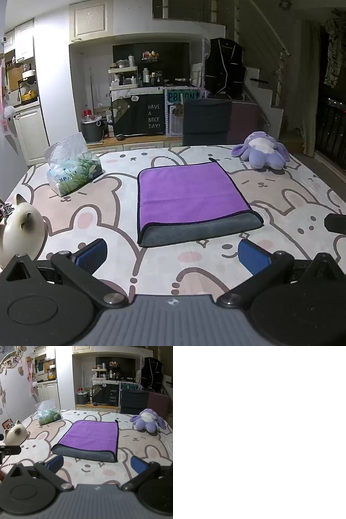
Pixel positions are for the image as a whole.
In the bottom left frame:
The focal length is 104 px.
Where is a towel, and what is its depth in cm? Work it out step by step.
Location: (91, 435)
Edge pixels: (61, 438), (118, 441)
Span in pixels = √((118 - 61)² + (441 - 438)²) = 57 px
Actual span ≈ 30.7 cm
Distance from the camera = focal length · actual span / span in pixels = 104 · 30.7 / 57 = 56.0 cm
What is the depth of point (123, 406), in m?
1.38
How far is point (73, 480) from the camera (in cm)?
34.4
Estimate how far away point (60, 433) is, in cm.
59.7
